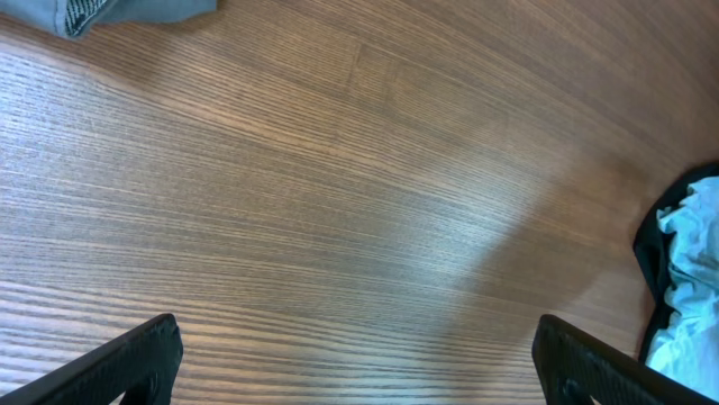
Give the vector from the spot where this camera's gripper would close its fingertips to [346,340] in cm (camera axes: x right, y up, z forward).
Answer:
(-1.1, -8.0, 20.6)

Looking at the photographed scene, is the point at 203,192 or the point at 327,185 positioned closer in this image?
the point at 203,192

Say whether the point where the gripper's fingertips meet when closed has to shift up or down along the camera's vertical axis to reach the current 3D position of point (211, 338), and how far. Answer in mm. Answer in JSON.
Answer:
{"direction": "down", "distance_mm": 61}

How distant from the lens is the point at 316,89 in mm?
276

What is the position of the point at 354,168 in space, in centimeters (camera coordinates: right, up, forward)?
(-0.5, 2.8, 29.4)

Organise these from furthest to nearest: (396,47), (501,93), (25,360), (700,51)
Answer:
(700,51), (501,93), (396,47), (25,360)

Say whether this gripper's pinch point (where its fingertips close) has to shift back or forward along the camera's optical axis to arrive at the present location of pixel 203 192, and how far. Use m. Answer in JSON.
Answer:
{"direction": "forward", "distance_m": 0.152}

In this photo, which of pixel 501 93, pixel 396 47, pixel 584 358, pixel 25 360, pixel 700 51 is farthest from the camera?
pixel 700 51

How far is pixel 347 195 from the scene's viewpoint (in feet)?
0.96

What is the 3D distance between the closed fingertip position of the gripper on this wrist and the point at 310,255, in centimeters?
19.1

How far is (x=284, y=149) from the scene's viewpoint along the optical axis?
0.882 feet

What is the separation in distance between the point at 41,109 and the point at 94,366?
0.21 m

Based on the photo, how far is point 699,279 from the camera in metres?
0.49

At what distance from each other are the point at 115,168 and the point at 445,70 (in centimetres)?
26.7

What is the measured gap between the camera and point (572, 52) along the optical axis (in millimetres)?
393

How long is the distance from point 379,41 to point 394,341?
0.838ft

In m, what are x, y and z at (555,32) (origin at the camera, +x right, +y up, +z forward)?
(0.205, 0.180, 0.380)

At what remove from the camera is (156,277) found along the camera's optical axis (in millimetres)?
239

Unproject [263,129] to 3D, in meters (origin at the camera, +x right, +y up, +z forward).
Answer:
(-0.070, 0.053, 0.262)

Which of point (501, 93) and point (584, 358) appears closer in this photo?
point (584, 358)

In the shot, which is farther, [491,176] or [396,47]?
[491,176]

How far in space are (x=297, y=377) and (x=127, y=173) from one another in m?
0.19

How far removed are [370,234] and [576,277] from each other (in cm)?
27.9

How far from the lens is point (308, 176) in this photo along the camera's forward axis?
0.28 meters

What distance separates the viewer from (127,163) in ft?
0.75

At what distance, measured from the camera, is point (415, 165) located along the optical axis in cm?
31.8

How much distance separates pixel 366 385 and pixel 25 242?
0.858 ft
